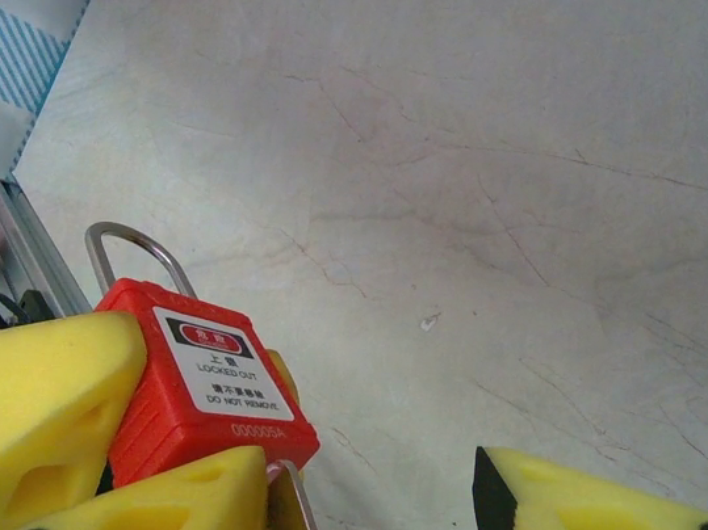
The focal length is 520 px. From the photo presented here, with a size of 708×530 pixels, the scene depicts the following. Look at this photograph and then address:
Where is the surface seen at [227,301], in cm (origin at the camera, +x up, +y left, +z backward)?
(-2.2, 7.6, -31.3)

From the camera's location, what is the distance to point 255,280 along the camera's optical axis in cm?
30.2

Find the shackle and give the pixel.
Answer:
[135, 245]

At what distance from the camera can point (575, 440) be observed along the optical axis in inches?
7.26

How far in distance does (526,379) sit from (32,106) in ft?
2.028

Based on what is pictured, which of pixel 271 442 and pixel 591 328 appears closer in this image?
pixel 271 442

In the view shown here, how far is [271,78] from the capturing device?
1.085 feet

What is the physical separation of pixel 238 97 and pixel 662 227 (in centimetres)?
26.9

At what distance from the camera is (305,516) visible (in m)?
0.089

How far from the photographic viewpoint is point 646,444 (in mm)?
171

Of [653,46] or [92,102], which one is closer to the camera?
[653,46]

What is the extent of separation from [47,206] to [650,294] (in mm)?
508

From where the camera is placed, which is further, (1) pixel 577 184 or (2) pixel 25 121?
(2) pixel 25 121

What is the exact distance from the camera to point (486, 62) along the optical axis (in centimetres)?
23.9

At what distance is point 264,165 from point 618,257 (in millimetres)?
207

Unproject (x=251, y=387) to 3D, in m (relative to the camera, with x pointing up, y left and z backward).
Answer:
(-0.026, 0.022, -0.111)

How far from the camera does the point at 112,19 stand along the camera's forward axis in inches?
19.20

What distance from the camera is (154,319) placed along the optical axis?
0.107 m
